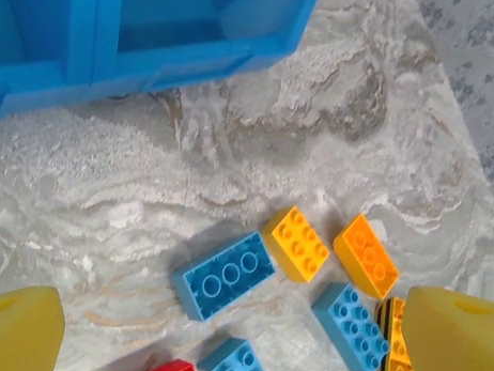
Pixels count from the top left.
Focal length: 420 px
[request] Someone told to hand over the left one of the orange brick at pixel <366, 256> and the blue brick at pixel <224, 275>, as seen in this photo, gives the orange brick at pixel <366, 256>. Was that wrong?
[reply] yes
[request] If the image is given a quarter turn clockwise, would the orange brick at pixel <366, 256> end up below or above the blue brick at pixel <224, 275>?
[reply] below
